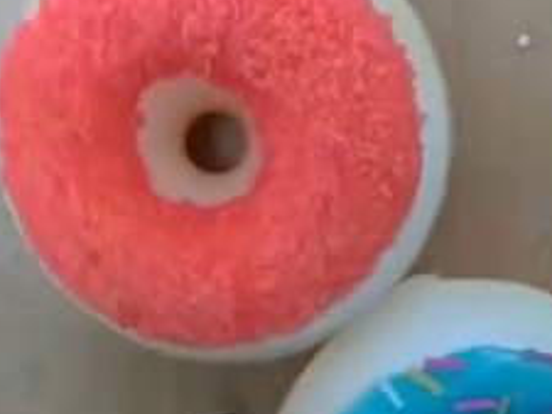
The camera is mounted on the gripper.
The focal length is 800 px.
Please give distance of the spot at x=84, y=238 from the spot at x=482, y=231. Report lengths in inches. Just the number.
2.1
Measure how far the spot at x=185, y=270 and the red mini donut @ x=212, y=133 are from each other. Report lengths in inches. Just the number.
0.6
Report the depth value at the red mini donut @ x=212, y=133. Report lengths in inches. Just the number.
3.6
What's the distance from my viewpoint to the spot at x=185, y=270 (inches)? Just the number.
3.4
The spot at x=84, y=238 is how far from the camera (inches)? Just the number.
3.4
